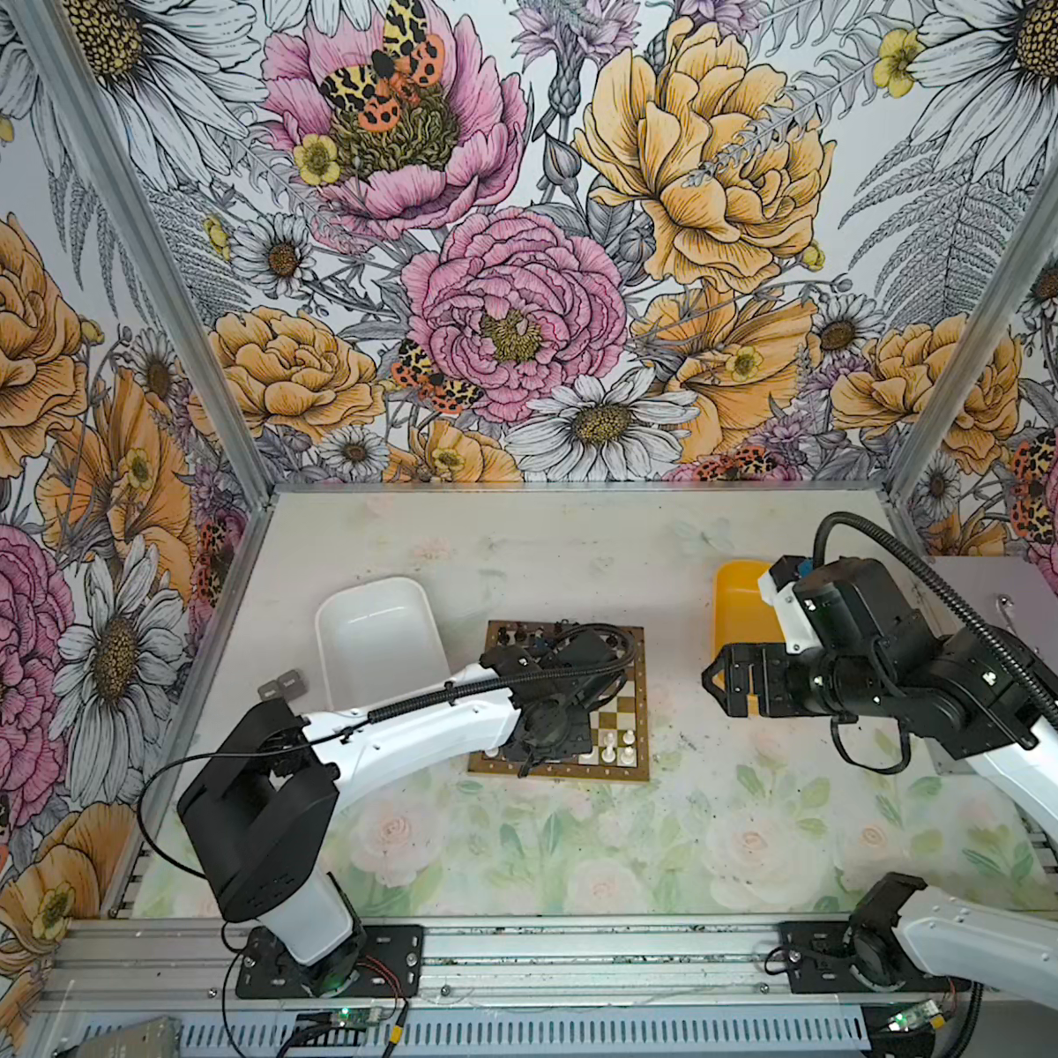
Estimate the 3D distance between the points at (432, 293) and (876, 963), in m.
0.997
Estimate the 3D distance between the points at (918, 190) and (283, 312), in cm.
91.7
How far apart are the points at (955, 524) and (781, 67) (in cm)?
74.1
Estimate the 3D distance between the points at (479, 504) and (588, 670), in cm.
63.6
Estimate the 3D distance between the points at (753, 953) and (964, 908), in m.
0.264
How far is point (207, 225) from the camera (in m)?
0.920
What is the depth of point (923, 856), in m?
0.835
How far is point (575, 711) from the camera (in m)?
0.773
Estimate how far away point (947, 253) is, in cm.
96.1
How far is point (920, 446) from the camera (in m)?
1.202
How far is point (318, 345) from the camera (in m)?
1.065
